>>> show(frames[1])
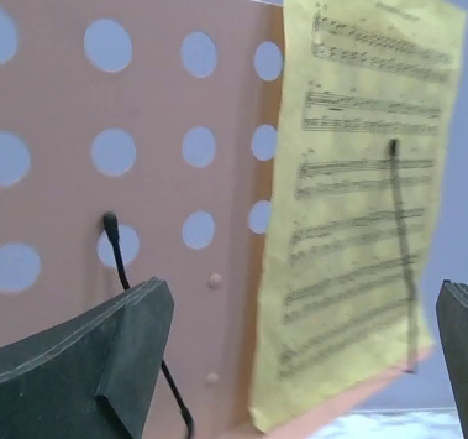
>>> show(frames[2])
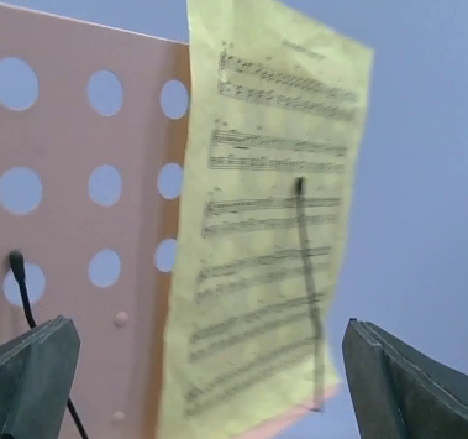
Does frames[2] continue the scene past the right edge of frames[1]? Yes.
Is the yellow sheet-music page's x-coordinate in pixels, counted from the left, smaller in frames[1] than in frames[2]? No.
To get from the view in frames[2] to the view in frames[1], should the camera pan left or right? Left.
